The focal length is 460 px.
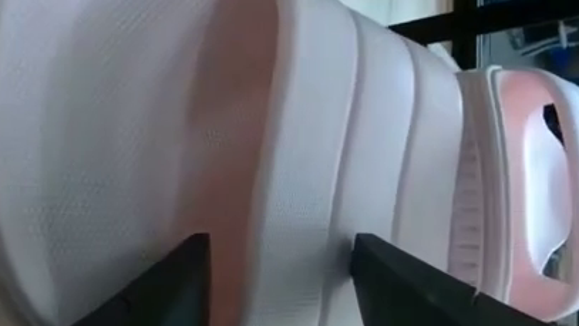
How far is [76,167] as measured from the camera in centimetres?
7.7

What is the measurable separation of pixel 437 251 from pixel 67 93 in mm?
104

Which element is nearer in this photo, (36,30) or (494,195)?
(36,30)

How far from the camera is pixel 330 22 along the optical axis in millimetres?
98

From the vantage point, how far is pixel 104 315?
0.06m

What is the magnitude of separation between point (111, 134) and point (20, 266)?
0.090ft

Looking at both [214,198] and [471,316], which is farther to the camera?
[214,198]

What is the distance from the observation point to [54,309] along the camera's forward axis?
0.07m

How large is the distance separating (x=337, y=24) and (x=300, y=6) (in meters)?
0.01

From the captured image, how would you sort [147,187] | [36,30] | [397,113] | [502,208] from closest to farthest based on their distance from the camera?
[36,30] → [147,187] → [397,113] → [502,208]

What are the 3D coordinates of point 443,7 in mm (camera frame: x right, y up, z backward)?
(117, 119, -371)

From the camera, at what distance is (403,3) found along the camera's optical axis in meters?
0.29

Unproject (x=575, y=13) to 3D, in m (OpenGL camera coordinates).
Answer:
(0.088, 0.046, -0.152)

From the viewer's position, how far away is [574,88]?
0.603ft

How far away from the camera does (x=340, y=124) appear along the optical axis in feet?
0.33

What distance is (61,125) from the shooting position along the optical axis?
74 millimetres

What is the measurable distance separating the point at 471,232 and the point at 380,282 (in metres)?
0.06

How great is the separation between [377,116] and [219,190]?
4.0cm

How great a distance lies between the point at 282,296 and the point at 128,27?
0.197ft

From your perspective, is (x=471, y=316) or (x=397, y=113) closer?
(x=471, y=316)

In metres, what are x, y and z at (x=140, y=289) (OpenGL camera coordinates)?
(-0.024, -0.020, -0.072)

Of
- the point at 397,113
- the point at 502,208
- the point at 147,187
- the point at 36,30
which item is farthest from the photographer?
the point at 502,208

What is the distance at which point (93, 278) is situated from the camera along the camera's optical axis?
0.264ft
